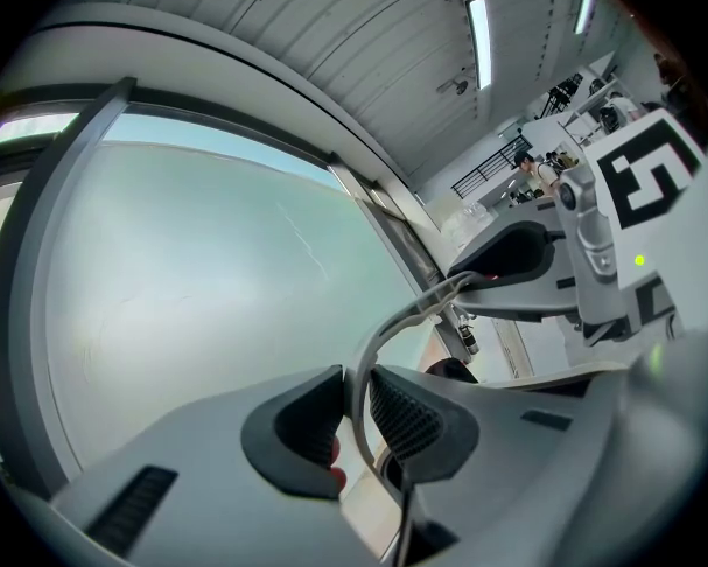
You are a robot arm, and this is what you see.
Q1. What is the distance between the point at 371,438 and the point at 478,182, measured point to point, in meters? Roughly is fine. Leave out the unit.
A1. 5.87

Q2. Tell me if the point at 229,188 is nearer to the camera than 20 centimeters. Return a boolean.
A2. false

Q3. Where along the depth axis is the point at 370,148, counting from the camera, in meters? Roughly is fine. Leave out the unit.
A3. 1.71

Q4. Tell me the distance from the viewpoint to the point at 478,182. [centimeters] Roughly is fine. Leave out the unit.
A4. 392

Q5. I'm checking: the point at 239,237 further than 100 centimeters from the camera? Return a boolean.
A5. false

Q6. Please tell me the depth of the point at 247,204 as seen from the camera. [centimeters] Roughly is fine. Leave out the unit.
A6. 55

